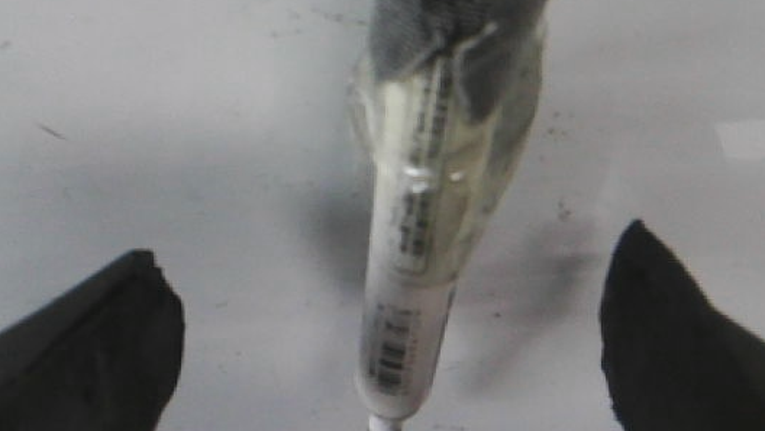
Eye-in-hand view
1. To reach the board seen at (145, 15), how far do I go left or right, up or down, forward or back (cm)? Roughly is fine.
4 left, 5 up, 1 forward
